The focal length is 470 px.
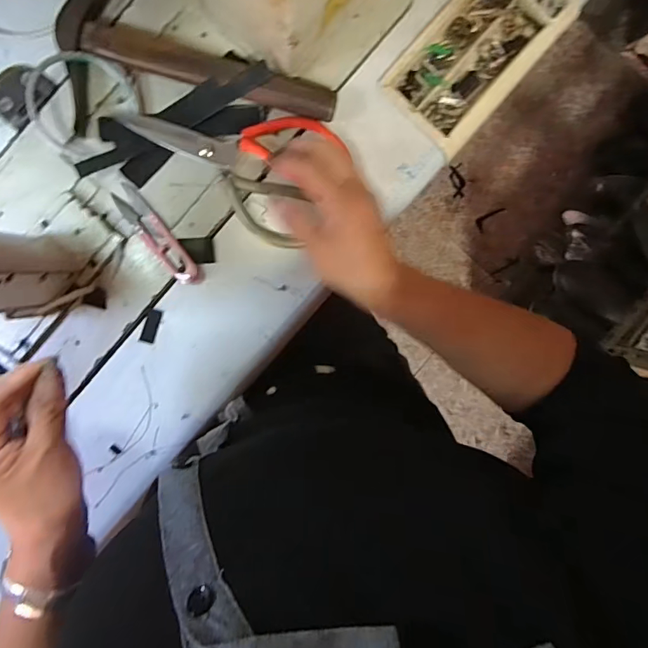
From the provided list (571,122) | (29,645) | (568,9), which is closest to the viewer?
(29,645)

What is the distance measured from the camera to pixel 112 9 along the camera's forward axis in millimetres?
379

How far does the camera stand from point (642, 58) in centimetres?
115.9

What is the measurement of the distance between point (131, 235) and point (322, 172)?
0.191m

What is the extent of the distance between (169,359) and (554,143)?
45.88 inches

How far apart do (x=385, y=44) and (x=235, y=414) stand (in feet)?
1.150

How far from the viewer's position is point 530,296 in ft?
3.913

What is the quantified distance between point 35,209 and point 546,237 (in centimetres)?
107.8

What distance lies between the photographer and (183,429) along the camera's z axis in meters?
0.432

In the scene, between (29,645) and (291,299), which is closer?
(29,645)

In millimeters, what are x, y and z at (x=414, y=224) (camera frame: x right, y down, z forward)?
(229, -254, 1196)

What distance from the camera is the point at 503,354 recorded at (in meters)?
0.353

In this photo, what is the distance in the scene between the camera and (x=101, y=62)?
0.374m

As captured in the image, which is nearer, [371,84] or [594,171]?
[371,84]

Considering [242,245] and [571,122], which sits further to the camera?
[571,122]

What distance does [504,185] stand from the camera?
1180 millimetres

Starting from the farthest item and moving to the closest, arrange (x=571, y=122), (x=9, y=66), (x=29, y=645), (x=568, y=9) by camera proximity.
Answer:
(x=571, y=122)
(x=568, y=9)
(x=9, y=66)
(x=29, y=645)

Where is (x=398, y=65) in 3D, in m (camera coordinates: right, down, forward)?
(0.066, -0.230, 0.408)

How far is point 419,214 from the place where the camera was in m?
1.188

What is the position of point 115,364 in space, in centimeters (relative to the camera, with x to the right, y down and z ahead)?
(-18.6, 3.6, 41.8)

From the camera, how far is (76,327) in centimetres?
40.9

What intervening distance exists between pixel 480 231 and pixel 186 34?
952 mm

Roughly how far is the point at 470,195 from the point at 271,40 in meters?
0.941
